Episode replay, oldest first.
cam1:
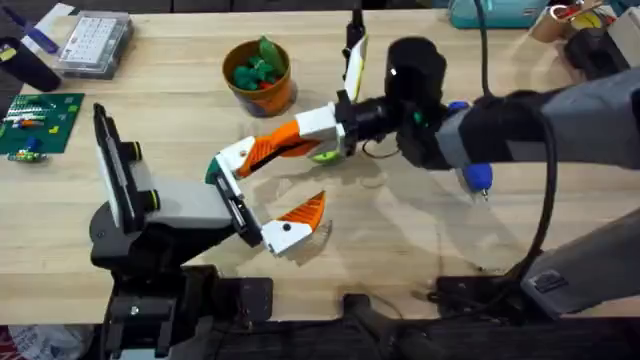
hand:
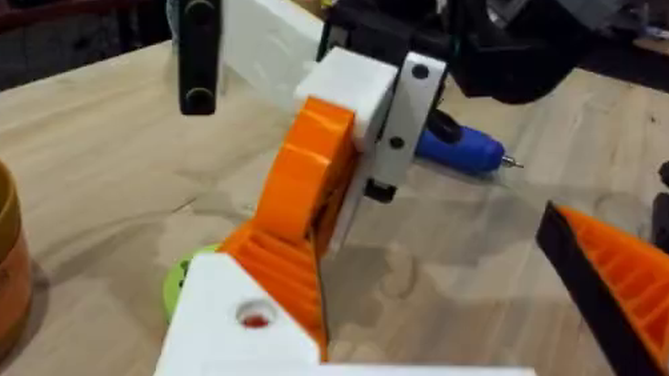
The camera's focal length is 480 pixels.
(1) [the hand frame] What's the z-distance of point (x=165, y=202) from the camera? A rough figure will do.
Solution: 430 mm
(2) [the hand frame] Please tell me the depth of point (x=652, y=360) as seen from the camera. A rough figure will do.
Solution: 112 mm
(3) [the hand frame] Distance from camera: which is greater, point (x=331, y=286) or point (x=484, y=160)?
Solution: point (x=484, y=160)
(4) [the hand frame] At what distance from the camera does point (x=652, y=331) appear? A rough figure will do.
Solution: 118 mm
